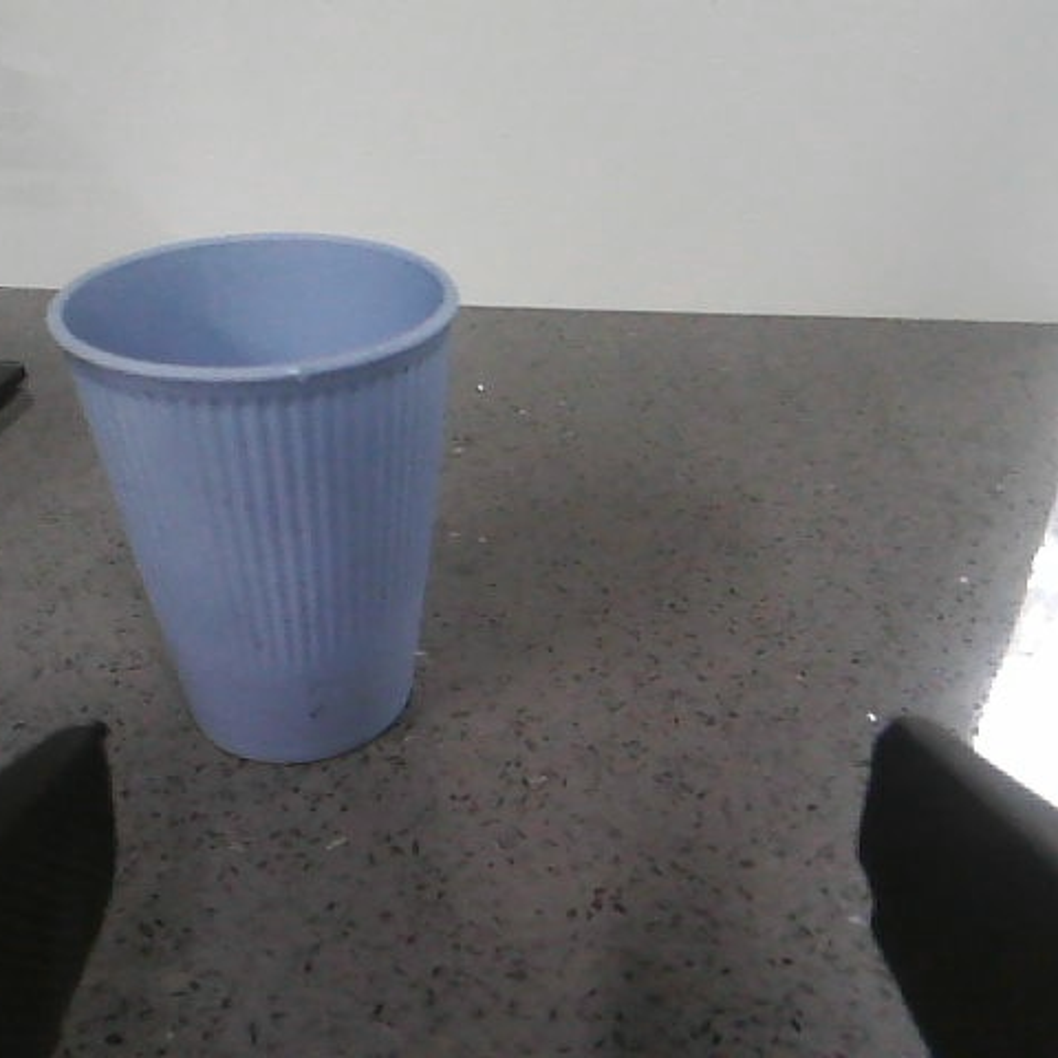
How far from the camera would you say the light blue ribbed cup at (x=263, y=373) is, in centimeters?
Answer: 19.6 centimeters
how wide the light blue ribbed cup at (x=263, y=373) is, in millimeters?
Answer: 70 millimeters
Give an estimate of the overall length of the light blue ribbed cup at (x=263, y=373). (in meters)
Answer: 0.122 meters
